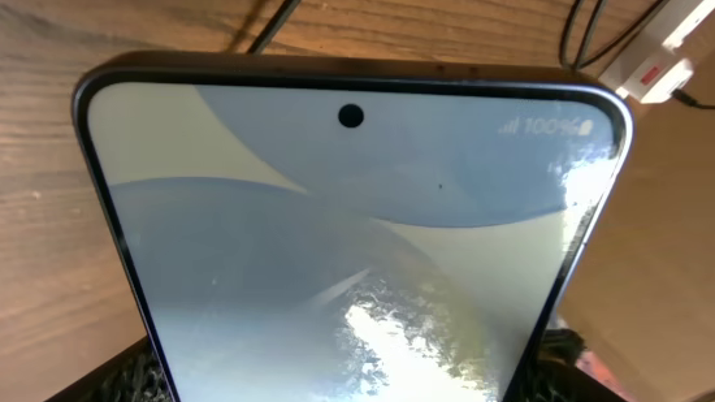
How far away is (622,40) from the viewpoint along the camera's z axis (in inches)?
16.26

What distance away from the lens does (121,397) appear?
2.75 inches

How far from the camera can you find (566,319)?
923 millimetres

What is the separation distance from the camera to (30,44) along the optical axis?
126 mm

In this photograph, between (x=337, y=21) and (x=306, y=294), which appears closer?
(x=306, y=294)

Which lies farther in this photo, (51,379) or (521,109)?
(51,379)

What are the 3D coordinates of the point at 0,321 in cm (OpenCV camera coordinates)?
(-18.0, 6.1, 20.7)

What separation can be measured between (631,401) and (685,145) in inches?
20.31

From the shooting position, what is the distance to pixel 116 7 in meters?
0.132

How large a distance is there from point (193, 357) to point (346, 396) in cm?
3.3

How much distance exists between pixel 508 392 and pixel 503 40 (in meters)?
0.254

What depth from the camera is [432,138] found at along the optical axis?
0.060m

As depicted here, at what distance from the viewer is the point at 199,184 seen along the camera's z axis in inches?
2.48

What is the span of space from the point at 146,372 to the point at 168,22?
0.387ft

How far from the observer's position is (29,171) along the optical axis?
0.156 meters

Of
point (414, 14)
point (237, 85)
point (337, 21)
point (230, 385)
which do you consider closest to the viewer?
point (237, 85)

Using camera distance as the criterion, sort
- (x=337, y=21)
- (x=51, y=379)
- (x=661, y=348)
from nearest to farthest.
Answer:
(x=337, y=21) < (x=51, y=379) < (x=661, y=348)

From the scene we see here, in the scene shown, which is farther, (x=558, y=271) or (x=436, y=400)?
(x=436, y=400)

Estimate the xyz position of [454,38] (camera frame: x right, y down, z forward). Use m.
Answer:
(0.057, -0.095, 0.250)

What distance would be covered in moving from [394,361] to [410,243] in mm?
29

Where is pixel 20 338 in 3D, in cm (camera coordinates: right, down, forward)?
(-18.7, 7.6, 22.7)

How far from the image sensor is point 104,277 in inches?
8.99

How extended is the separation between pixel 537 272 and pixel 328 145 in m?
0.042
